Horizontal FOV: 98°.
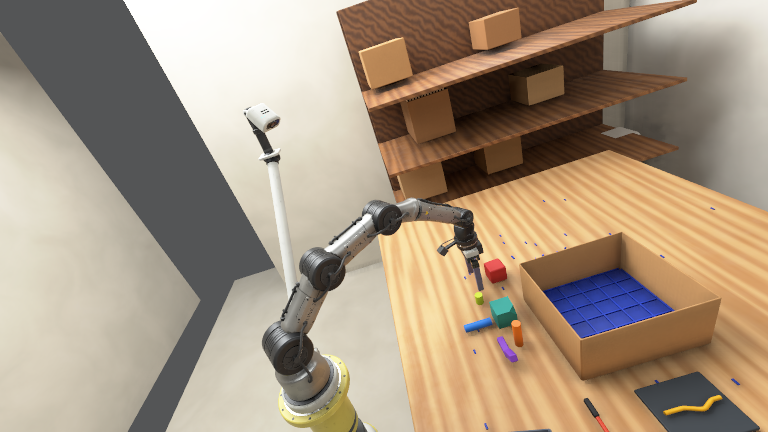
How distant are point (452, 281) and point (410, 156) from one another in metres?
0.780

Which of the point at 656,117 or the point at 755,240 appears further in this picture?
the point at 656,117

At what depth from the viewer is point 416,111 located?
1.741m

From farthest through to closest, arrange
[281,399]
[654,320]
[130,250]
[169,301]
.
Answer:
[169,301] → [130,250] → [281,399] → [654,320]

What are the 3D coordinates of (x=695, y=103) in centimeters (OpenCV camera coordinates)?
(169.7, -61.3, 183.0)

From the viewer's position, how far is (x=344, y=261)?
0.726m

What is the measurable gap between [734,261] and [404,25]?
5.538ft

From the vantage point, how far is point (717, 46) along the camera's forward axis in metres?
1.633

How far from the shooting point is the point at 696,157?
6.314 feet

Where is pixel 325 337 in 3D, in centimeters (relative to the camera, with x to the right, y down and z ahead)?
(-37.5, 77.9, 215.5)

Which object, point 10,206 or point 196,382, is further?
point 196,382

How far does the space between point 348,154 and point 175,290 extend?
1.834 meters

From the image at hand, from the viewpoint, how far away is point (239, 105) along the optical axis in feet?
6.728

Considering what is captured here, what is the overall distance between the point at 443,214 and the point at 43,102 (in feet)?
8.831

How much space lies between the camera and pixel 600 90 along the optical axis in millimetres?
1735

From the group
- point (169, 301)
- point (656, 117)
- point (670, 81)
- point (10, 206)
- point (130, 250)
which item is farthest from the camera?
point (169, 301)

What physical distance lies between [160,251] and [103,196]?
0.579 meters

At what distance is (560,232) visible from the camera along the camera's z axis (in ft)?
4.007

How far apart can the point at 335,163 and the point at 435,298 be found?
4.630ft

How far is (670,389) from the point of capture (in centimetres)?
69.3

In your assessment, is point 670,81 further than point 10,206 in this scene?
No

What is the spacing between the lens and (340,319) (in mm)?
2256

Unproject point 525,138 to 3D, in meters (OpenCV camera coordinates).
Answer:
(0.919, -0.503, 2.181)
